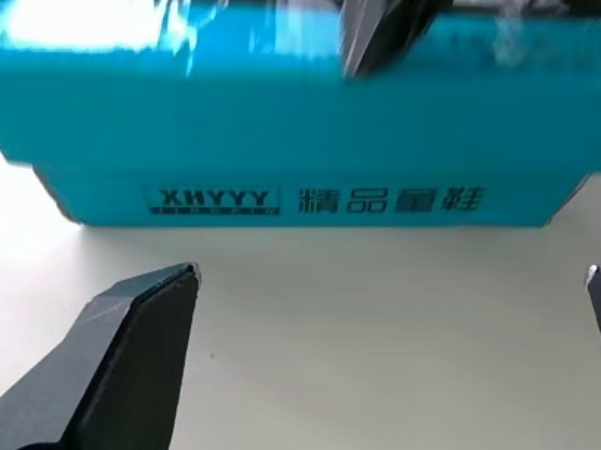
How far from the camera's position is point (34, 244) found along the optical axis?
0.792 ft

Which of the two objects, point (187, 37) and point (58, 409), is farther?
point (187, 37)

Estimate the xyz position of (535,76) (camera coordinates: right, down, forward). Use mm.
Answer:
(73, -47, 179)

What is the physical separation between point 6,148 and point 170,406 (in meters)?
0.14

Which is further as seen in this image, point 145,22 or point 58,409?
point 145,22

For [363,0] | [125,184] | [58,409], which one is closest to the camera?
[58,409]

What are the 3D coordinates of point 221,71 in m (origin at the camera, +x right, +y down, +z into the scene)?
(-0.022, -0.044, 0.172)

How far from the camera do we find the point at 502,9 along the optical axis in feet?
0.64

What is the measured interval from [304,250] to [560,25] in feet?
0.41

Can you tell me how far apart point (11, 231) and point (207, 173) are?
0.10m

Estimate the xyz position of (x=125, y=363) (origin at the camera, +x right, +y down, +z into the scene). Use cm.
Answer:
(-2.1, 1.7, 7.2)

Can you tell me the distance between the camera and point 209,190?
0.716ft

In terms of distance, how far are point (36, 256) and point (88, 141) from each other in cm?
7.2

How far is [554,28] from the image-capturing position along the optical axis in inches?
7.55

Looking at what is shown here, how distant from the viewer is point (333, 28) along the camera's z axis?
0.18m

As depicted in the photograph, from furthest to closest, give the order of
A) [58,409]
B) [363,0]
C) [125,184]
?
1. [125,184]
2. [363,0]
3. [58,409]

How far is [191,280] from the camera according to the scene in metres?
0.10

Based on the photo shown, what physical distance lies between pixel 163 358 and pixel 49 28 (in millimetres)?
132

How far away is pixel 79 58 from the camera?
0.17 m

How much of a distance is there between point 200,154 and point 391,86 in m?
0.07

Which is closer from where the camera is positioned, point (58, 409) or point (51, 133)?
point (58, 409)

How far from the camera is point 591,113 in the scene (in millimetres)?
185

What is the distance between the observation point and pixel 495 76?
178mm
